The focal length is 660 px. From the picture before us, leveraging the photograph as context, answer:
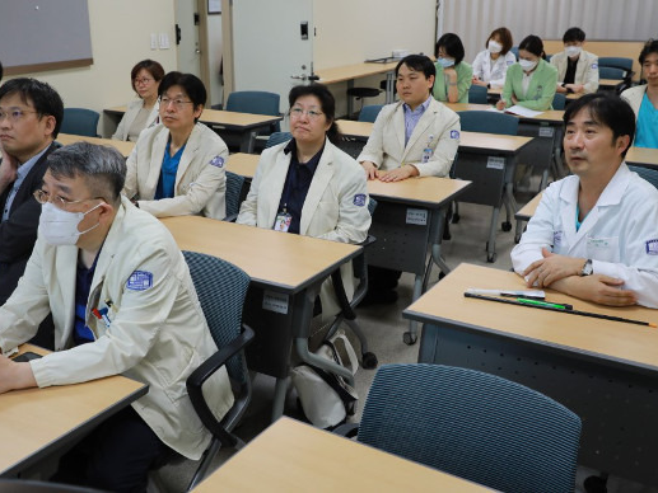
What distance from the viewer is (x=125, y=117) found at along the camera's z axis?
515 centimetres

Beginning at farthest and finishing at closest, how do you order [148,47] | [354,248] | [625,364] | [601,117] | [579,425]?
[148,47] > [354,248] > [601,117] > [625,364] > [579,425]

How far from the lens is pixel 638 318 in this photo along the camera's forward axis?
2072 millimetres

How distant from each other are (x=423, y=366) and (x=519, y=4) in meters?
9.99

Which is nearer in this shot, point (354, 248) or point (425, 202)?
point (354, 248)

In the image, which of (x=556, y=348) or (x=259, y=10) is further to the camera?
(x=259, y=10)

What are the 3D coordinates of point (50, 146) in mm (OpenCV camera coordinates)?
(-1064, -381, 2495)

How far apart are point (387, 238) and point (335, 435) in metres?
2.17

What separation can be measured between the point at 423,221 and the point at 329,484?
2.26 metres

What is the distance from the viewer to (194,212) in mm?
3217

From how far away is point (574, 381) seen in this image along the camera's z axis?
198 centimetres

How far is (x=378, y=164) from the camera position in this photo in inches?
164

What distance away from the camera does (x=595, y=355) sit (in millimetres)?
1835

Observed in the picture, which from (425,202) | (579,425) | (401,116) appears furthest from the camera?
(401,116)

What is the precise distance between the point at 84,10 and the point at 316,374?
4.35 m

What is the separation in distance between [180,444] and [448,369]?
83 centimetres

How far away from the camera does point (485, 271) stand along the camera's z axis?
2465 mm

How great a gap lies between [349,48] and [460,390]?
792 cm

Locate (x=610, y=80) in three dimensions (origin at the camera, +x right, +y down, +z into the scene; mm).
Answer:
(3520, -2081, 8413)

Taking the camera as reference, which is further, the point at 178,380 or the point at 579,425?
the point at 178,380

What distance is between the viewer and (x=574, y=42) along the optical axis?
7.54 metres

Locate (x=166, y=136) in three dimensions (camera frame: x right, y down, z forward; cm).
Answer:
(-83, -56, 337)

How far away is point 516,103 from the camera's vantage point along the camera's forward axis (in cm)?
640
